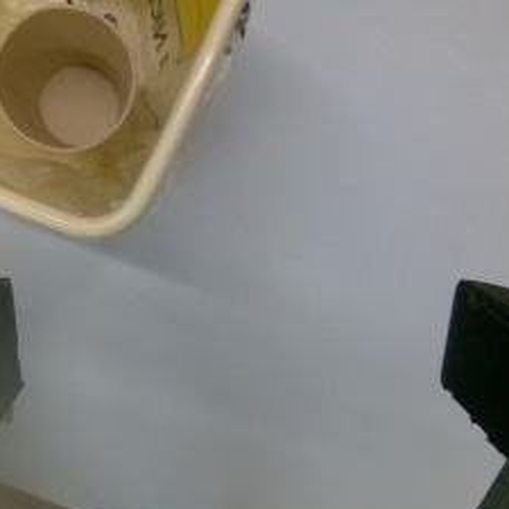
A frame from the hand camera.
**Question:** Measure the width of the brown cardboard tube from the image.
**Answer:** A gripper closing on the brown cardboard tube needs an opening of about 7.7 cm.

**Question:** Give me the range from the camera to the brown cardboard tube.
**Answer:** The z-distance from the camera to the brown cardboard tube is 32.3 cm.

